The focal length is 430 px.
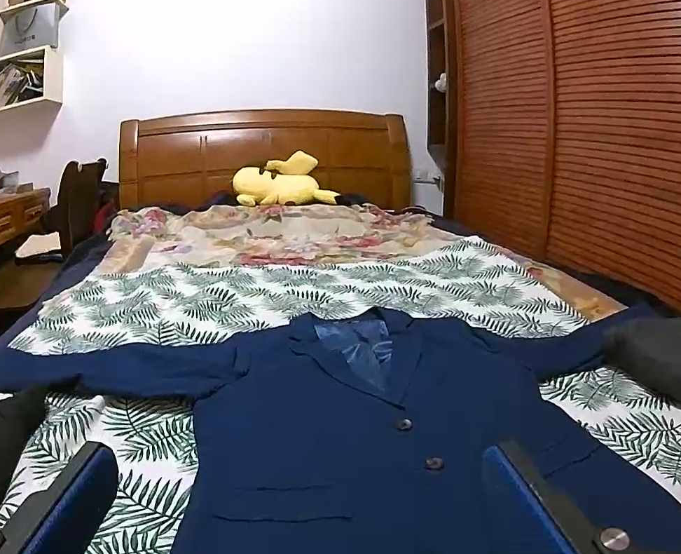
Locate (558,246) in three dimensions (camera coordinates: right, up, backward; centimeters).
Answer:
(68.7, 11.1, -124.7)

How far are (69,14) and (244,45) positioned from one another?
3.120ft

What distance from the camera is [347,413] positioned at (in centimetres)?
49.1

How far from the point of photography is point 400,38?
2.073 m

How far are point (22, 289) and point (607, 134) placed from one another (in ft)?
5.981

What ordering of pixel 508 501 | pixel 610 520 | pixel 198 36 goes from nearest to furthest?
1. pixel 508 501
2. pixel 610 520
3. pixel 198 36

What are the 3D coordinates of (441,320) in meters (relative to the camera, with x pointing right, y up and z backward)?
(0.182, -0.075, -0.759)

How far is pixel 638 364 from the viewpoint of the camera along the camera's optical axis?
0.560 metres

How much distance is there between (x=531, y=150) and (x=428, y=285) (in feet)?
2.396

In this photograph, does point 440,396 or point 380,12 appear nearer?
point 440,396

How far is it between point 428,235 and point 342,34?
125.4 cm

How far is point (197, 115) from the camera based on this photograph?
74.64 inches

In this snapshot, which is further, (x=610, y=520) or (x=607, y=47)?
(x=607, y=47)

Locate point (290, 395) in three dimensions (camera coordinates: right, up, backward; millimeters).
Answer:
(-61, -145, -519)

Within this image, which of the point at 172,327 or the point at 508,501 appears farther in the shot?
the point at 172,327

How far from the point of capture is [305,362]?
61.5cm

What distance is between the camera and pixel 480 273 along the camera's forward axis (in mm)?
1066

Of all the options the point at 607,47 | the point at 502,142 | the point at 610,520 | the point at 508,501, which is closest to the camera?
the point at 508,501

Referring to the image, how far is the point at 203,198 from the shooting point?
1888 millimetres

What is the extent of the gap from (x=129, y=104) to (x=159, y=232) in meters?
0.816

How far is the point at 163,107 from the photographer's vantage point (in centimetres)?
187.2

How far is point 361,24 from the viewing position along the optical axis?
79.15 inches

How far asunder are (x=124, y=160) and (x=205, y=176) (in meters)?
0.409
